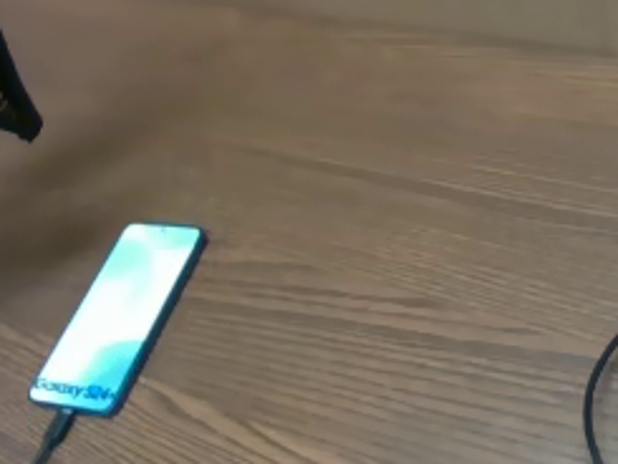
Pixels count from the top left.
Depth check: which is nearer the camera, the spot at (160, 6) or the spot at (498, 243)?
That would be the spot at (498, 243).
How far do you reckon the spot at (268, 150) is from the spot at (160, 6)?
They're about 29.3 cm apart.
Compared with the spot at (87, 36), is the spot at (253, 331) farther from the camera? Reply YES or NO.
NO.
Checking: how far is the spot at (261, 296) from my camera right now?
It's about 59.8 cm away.
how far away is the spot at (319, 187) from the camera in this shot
The spot at (319, 187) sits about 64.7 cm away.
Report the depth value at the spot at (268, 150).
Maybe 69.7 cm.
